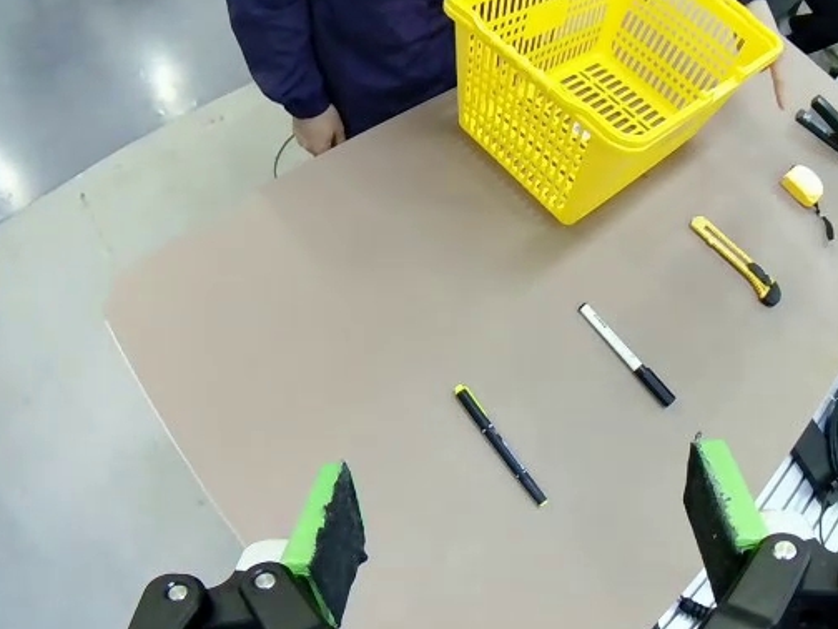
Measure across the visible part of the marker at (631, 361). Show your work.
True size ~ 13.5 cm
Opposite edges: (580, 307), (671, 403)
Size in the image = sqrt((671 - 580)**2 + (403 - 307)**2) = 132 px
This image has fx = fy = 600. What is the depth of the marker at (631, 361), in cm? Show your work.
Distance = focal length * true size / size in the image = 600 * 13.5 / 132 = 61.4 cm
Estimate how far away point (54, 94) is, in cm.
172.8
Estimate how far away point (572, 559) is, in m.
0.493
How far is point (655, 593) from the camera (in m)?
0.486
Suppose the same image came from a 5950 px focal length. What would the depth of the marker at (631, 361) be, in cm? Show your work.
Distance = focal length * true size / size in the image = 5950 * 13.5 / 132 = 608.5 cm
